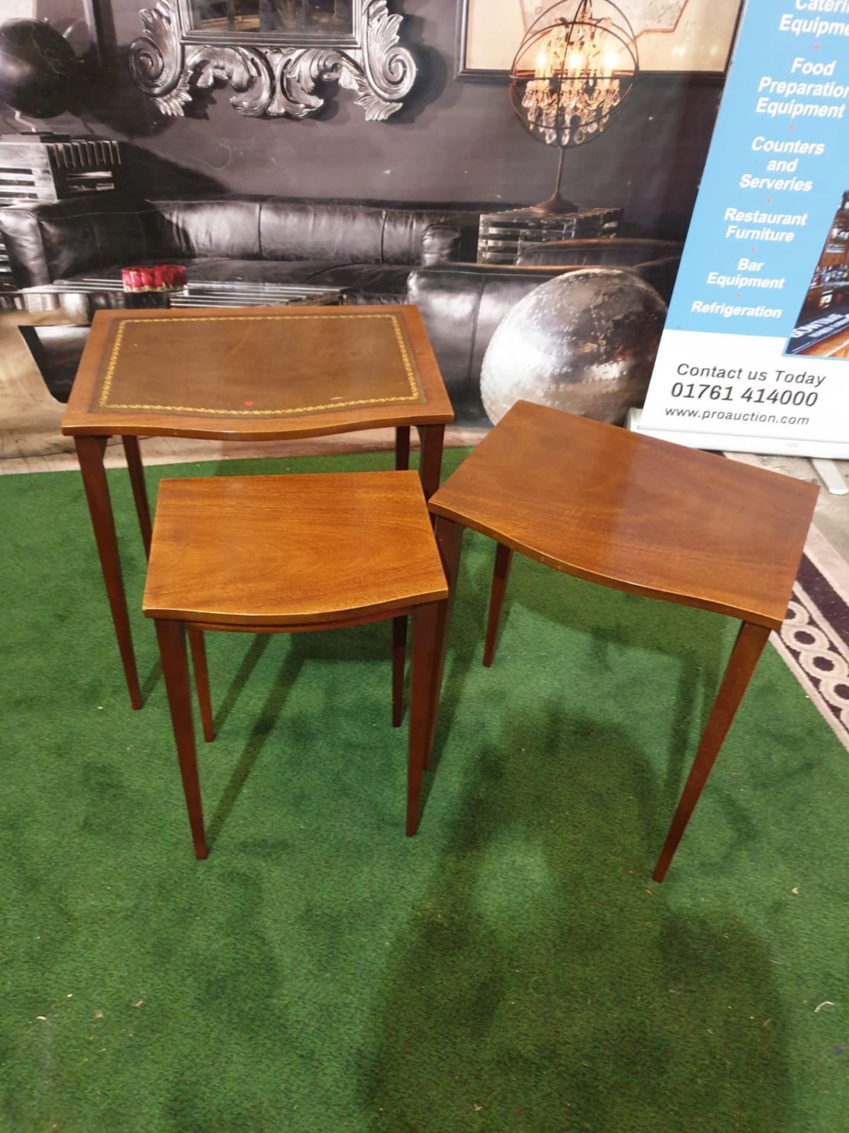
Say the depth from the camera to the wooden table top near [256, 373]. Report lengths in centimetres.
About 159.5 cm from the camera.
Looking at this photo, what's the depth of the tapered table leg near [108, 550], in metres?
Roughly 1.589 m from the viewpoint.
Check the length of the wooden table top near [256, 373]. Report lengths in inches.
Probably 21.5 in.
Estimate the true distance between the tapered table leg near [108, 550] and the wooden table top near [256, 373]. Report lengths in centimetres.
Roughly 34.9 cm in a straight line.
